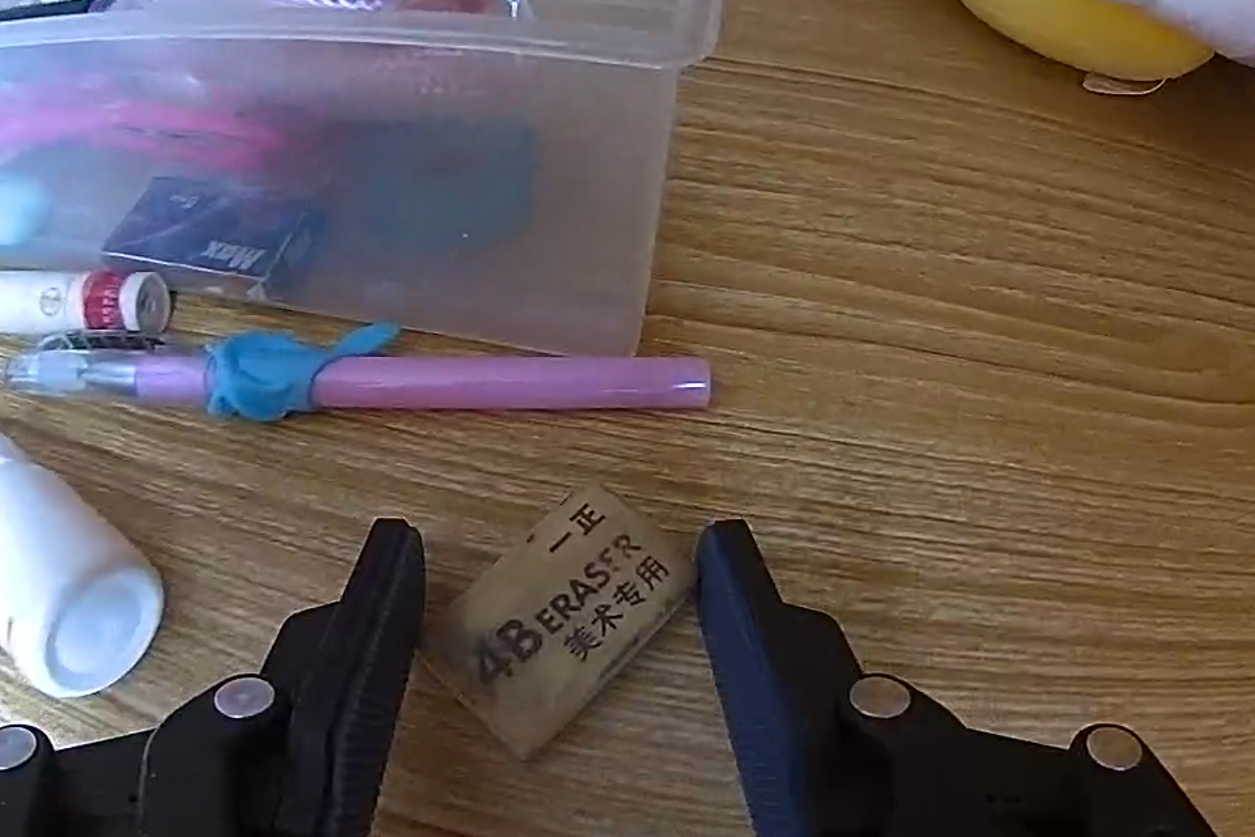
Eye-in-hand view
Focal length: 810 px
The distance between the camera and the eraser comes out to 0.122 meters.
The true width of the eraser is 0.026 meters.
